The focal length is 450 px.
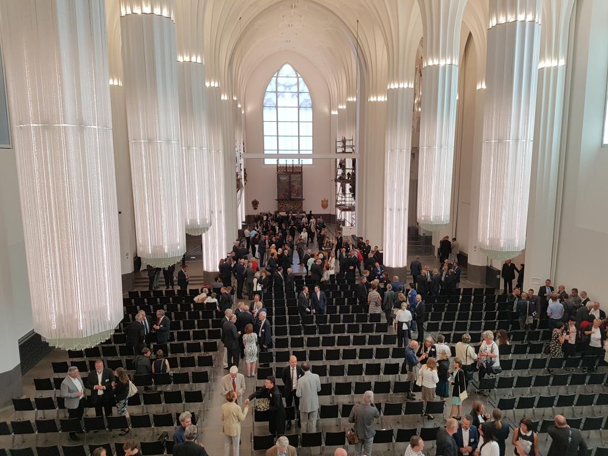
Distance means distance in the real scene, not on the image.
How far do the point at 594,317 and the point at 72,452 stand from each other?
11087 millimetres

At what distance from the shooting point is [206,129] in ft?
49.4

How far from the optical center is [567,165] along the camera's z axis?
45.7ft

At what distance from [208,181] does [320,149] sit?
2550cm

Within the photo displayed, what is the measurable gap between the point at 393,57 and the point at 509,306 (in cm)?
1093

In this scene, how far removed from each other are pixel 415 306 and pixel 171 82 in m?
7.57

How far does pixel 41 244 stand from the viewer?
5262 mm

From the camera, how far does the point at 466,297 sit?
14.0 m

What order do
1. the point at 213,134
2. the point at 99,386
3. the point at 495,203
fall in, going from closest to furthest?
the point at 99,386, the point at 495,203, the point at 213,134

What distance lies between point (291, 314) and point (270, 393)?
5.49 meters

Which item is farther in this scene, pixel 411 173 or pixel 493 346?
pixel 411 173

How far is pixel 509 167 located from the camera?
32.1 ft

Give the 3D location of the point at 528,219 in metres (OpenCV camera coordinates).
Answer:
(7.44, -0.28, 14.99)

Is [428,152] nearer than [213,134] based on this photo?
Yes

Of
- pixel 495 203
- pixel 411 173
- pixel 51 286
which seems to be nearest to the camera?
pixel 51 286

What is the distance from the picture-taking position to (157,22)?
28.8 feet

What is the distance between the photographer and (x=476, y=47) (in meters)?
18.8

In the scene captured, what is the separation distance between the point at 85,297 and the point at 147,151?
4.41 m

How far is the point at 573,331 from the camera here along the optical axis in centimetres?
1004

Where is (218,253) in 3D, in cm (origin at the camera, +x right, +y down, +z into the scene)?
(-344, 104, 1830)

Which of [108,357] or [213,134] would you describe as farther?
[213,134]

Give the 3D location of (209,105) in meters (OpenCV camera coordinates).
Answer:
(-3.68, -4.76, 17.69)

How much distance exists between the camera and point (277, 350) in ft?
34.3
